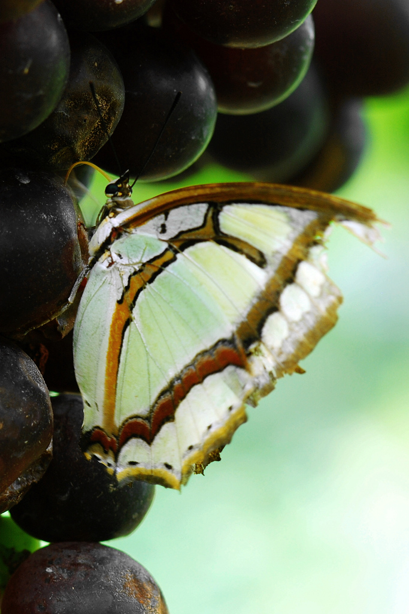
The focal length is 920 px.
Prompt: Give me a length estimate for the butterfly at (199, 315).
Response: roughly 47 millimeters

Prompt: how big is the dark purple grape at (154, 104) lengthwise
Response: roughly 22 millimeters

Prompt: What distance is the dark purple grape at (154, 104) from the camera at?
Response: roughly 134 millimeters

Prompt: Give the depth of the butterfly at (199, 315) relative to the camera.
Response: roughly 130 millimeters

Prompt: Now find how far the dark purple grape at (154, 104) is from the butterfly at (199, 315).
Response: roughly 32 millimeters

